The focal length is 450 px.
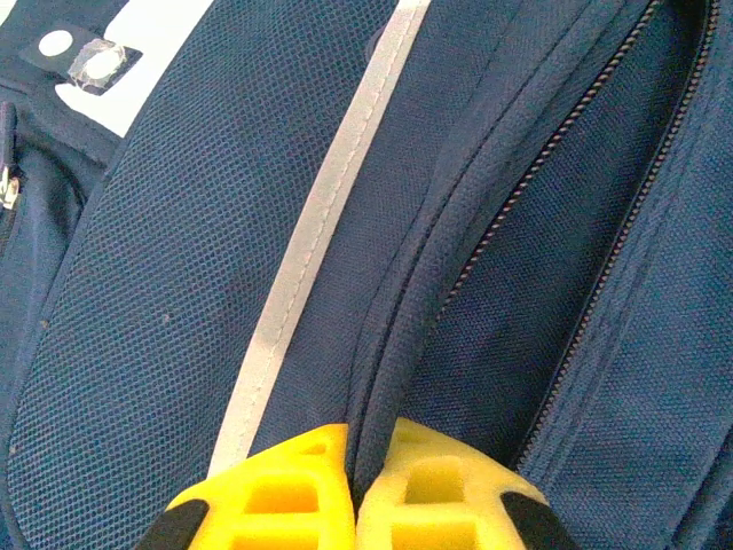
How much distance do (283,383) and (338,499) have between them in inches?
2.07

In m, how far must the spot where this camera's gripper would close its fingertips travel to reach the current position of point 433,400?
0.02

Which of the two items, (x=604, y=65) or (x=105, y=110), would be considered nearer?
(x=604, y=65)

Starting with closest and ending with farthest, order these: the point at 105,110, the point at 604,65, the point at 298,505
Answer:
the point at 298,505
the point at 604,65
the point at 105,110

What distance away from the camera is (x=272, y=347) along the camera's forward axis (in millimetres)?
114

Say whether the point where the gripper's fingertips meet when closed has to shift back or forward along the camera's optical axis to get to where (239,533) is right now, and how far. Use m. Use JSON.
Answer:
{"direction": "back", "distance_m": 0.035}

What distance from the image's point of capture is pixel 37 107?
7.12 inches

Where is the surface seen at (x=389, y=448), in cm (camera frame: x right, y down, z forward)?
(0.5, 2.9, 7.6)

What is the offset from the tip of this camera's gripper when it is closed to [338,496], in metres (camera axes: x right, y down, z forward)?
(-0.004, -0.004, -0.031)

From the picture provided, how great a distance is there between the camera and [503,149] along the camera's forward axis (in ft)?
0.24

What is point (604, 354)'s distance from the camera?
0.322 ft

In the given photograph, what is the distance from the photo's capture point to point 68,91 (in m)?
0.18

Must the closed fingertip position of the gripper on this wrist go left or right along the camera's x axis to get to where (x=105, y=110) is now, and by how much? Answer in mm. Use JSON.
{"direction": "left", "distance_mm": 97}

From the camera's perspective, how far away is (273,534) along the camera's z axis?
0.197ft

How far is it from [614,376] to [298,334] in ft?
0.24

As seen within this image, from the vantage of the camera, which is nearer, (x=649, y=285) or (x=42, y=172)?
(x=649, y=285)

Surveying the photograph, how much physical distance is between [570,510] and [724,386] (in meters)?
0.04

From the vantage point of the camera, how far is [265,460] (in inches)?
2.89

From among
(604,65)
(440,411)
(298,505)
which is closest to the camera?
(298,505)

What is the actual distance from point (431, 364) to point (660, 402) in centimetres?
5.0

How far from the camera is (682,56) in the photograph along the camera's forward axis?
10.2cm

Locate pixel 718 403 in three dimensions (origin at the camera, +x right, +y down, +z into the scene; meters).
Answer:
(0.078, 0.028, 0.097)

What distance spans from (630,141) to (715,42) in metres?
0.03

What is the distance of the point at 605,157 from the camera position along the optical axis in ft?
0.35

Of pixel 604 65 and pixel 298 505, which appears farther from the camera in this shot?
pixel 604 65

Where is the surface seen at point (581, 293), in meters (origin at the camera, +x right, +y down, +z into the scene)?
(0.052, 0.004, 0.106)
